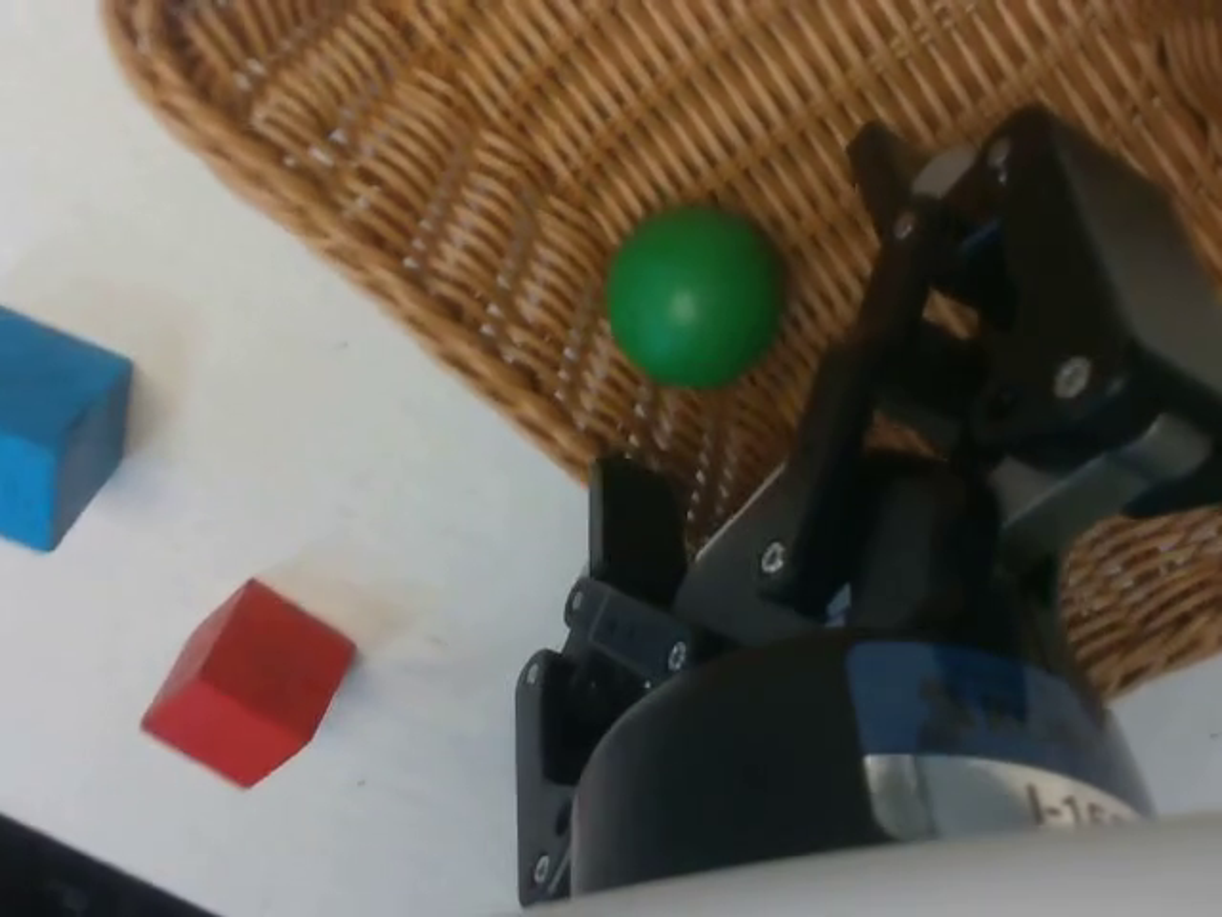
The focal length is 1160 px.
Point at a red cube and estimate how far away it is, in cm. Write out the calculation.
Location: (243, 698)
Endpoints: (205, 765), (297, 607)
Apparent size = √((297 - 205)² + (765 - 607)²) = 183 px
Real size ≈ 6.7 cm
Depth = focal length · real size / apparent size = 1160 · 6.7 / 183 = 42.5 cm
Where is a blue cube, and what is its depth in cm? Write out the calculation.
Location: (65, 390)
Endpoints: (66, 335), (66, 532)
Apparent size = 532 - 335 = 197 px
Real size ≈ 6.3 cm
Depth = focal length · real size / apparent size = 1160 · 6.3 / 197 = 37.1 cm
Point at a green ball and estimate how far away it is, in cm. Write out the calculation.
Location: (697, 276)
Endpoints: (695, 207), (695, 386)
Apparent size = 386 - 207 = 179 px
Real size ≈ 4.2 cm
Depth = focal length · real size / apparent size = 1160 · 4.2 / 179 = 27.2 cm
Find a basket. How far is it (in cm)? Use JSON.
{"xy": [464, 151], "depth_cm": 28.3}
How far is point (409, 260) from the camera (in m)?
0.267
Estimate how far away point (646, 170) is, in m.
0.292
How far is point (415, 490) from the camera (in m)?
0.398
